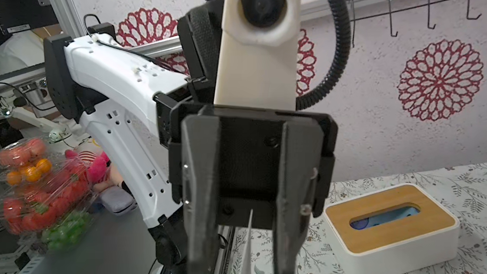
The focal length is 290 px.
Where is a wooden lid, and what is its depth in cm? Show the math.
Location: (432, 219)
Endpoints: (337, 232), (435, 203)
Span in pixels = √((435 - 337)² + (232 - 203)²) = 102 px
True span ≈ 17.0 cm
Distance = focal length × true span / span in pixels = 290 × 17.0 / 102 = 48.3 cm
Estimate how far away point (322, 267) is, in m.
0.501
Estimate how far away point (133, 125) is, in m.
0.447
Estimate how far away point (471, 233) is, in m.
0.491
